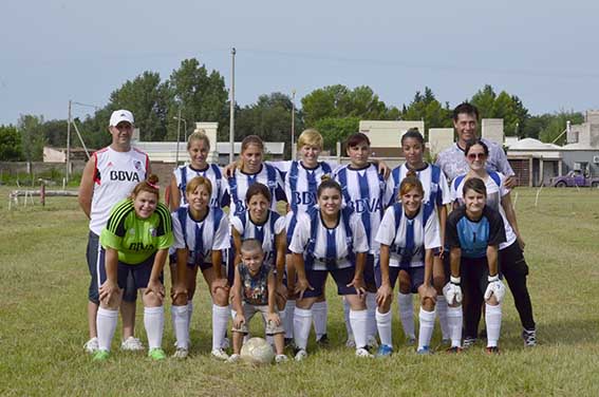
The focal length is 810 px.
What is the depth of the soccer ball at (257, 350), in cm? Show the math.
Edge pixels: (240, 354), (274, 354)
True span ≈ 26.3 cm
Span in pixels = 274 − 240 = 34 px
Distance from the camera = focal length × true span / span in pixels = 810 × 26.3 / 34 = 626.6 cm
